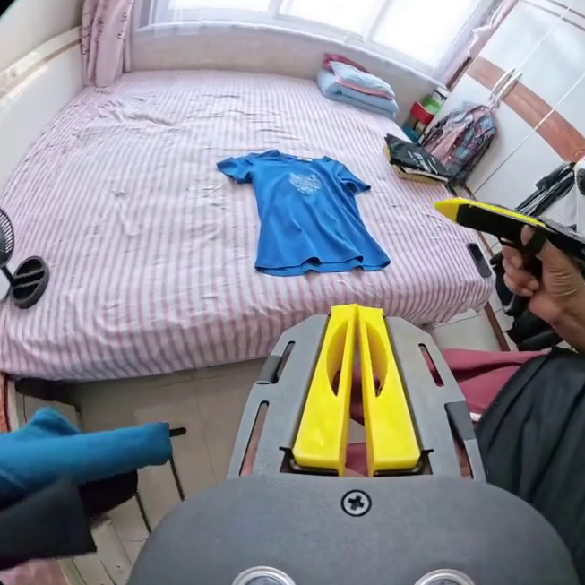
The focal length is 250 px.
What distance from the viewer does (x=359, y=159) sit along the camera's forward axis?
1590 mm

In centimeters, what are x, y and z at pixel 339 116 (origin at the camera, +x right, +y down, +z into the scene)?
(32.1, -150.5, 185.2)

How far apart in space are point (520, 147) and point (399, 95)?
173.7 cm

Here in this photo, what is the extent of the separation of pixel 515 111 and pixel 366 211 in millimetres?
2148

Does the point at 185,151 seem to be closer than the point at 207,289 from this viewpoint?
No

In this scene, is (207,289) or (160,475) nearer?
(207,289)

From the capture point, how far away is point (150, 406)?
1332mm

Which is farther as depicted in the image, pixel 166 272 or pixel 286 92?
pixel 286 92

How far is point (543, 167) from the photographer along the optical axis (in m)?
1.319

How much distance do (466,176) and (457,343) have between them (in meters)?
1.881

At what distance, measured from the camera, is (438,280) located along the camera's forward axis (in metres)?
1.173

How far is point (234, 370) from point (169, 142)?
141.7 cm

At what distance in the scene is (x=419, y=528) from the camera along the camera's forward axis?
0.113 feet

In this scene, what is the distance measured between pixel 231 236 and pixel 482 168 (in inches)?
104.05

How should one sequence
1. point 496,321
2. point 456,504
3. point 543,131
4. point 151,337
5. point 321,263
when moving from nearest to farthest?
point 456,504 → point 151,337 → point 321,263 → point 543,131 → point 496,321

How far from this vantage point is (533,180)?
1.450 meters

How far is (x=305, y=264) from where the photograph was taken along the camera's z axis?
104.4 cm

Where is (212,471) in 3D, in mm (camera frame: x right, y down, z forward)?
(-523, 1020, 1241)

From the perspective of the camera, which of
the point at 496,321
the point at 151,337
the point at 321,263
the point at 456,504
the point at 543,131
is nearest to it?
the point at 456,504

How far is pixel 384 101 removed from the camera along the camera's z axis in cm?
206.4

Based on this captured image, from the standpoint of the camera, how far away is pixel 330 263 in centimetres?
107.1

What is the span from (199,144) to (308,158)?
664mm

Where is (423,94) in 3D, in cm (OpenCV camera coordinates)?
(157.5, -273.2, 249.1)
